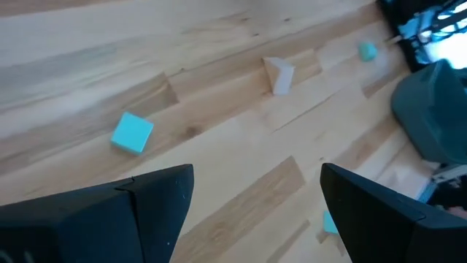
<question>is the teal cube at (133, 128) on the gripper's right side</question>
<answer>No</answer>
